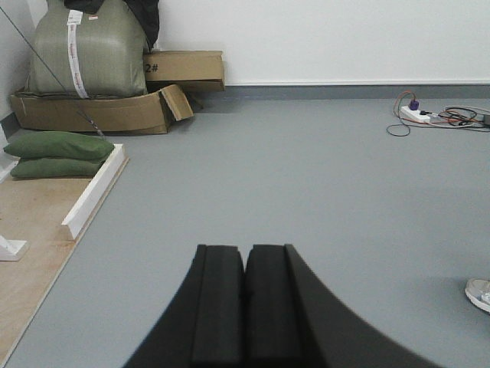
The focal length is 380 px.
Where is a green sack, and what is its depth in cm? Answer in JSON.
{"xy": [38, 145], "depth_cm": 181.2}
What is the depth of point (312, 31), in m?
2.48
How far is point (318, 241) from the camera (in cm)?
145.9
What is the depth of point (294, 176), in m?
1.86
